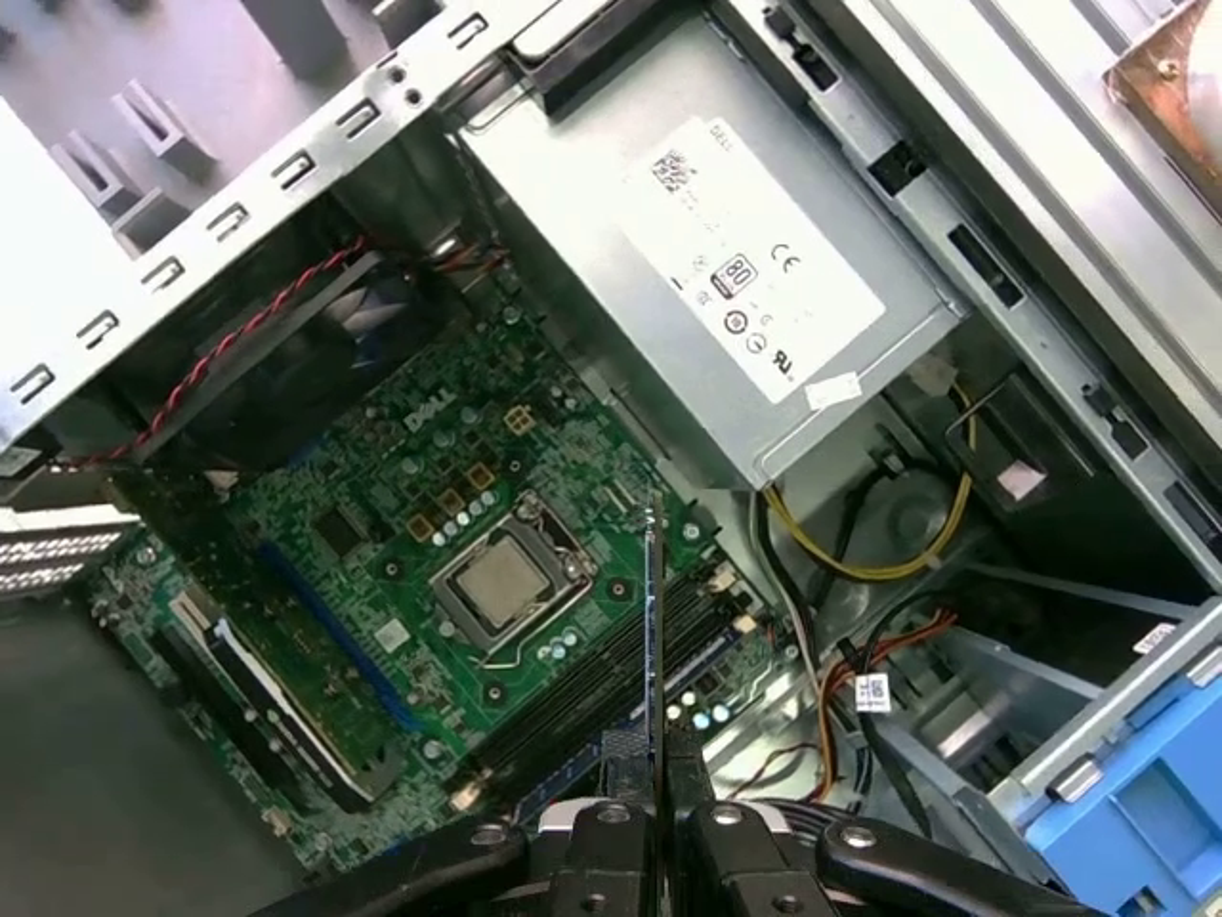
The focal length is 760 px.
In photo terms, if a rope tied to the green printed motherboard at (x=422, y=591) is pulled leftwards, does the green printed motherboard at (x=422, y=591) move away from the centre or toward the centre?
away from the centre

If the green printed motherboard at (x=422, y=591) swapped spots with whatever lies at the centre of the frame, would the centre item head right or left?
left

